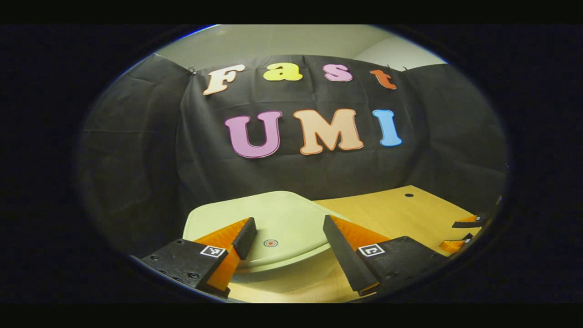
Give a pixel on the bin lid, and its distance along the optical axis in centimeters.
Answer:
(273, 218), 18.5 centimeters

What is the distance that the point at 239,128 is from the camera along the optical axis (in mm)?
732

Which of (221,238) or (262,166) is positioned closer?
(221,238)

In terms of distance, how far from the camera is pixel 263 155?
0.743 metres

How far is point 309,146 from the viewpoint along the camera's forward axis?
29.02 inches

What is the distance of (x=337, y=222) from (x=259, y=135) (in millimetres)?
694

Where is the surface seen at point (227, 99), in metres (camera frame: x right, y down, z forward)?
(-0.386, -0.457, 0.716)

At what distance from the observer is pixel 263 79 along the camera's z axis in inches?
28.16

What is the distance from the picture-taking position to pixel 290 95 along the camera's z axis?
72.4 cm

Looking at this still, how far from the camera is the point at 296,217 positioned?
18.4 centimetres

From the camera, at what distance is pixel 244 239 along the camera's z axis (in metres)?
0.109

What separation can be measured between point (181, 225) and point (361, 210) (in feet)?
3.551

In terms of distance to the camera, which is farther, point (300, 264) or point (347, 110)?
point (347, 110)

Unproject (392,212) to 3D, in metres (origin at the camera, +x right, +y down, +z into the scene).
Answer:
(0.476, 0.249, 0.517)

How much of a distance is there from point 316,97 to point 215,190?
33.67 inches

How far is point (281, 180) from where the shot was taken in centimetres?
77.1

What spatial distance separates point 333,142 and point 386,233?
567 millimetres
